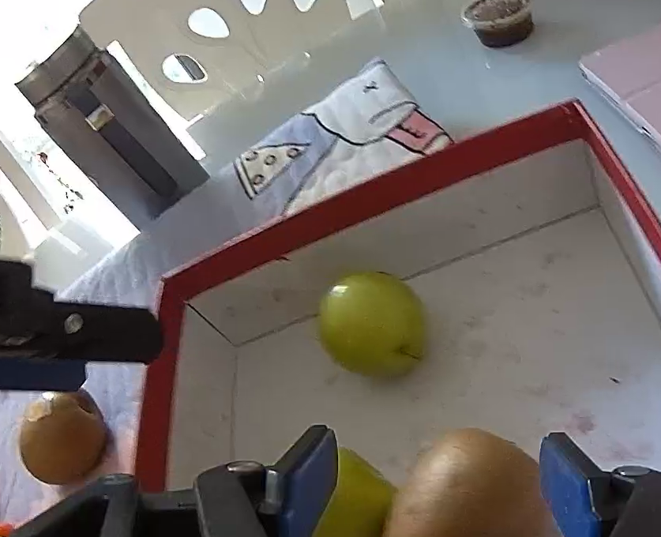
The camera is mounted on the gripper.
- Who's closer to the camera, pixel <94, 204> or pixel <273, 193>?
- I'd say pixel <273, 193>.
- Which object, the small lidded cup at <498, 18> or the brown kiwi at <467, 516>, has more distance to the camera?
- My answer is the small lidded cup.
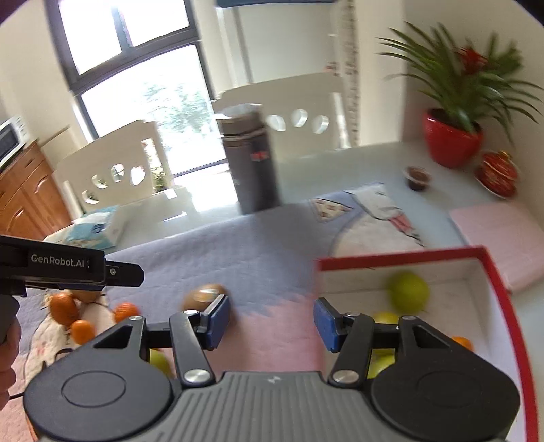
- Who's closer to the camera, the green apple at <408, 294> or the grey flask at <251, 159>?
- I'd say the green apple.
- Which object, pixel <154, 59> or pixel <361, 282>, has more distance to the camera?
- My answer is pixel <154, 59>.
